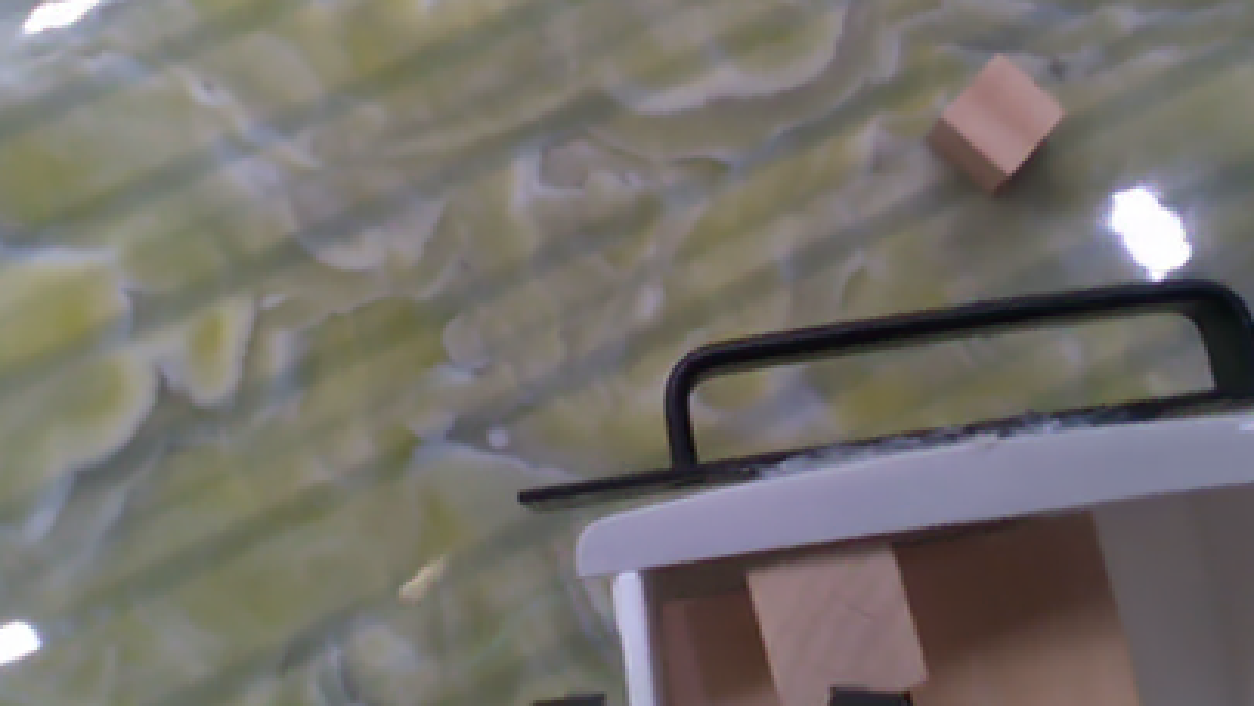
[INFO] width of the block at pixel (989, 134) in scene: 3.6 centimetres.
[INFO] range to the block at pixel (989, 134): 45.7 centimetres.
